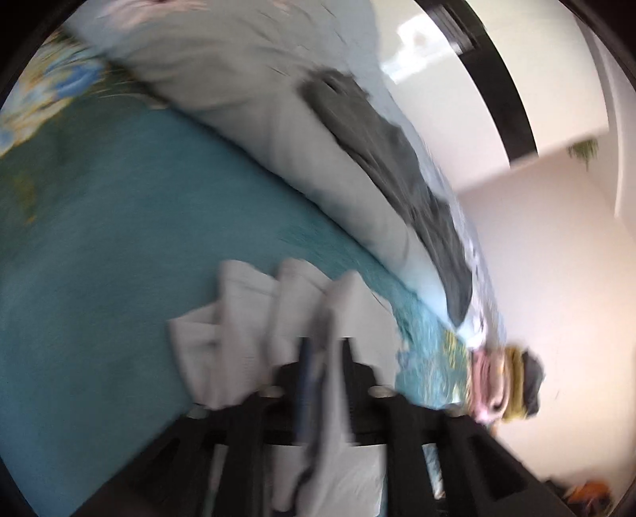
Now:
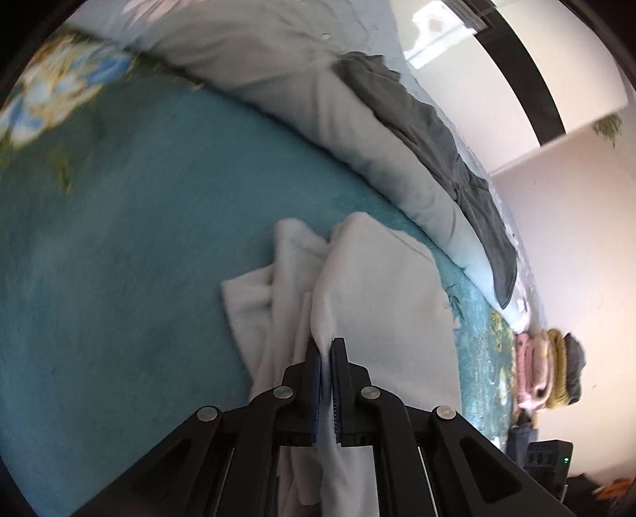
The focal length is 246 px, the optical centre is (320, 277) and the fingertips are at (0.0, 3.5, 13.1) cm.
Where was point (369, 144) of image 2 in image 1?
[323, 172]
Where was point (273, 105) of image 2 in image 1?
[229, 130]
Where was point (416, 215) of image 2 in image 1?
[368, 242]
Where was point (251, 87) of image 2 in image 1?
[210, 111]
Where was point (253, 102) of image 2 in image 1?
[211, 125]
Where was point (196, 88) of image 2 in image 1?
[158, 107]
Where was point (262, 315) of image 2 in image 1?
[208, 352]
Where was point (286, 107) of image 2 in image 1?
[242, 133]
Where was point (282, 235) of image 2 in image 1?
[225, 276]
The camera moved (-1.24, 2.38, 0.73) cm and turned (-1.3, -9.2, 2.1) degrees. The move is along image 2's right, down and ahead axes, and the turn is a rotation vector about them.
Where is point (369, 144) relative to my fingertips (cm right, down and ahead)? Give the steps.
Match in image 1: (323, 172)
Lens distortion: too large to triangulate
Depth ≈ 20.8 cm
Right of the camera ≈ 4.7 cm
Down from the camera ≈ -12.8 cm
Offset = (right, down, depth) - fingertips = (4.7, -12.8, 20.8) - (0.0, 3.5, 13.1) = (4.7, -16.3, 7.7) cm
Would the fingertips close on that exact spot? no
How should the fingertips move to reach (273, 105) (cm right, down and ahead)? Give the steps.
Match in image 1: (229, 130)
Lens distortion: too large to triangulate
Depth ≈ 17.7 cm
Right of the camera ≈ -4.2 cm
Down from the camera ≈ -15.3 cm
Offset = (right, down, depth) - fingertips = (-4.2, -15.3, 17.7) - (0.0, 3.5, 13.1) = (-4.2, -18.8, 4.6) cm
Would the fingertips close on that exact spot? no
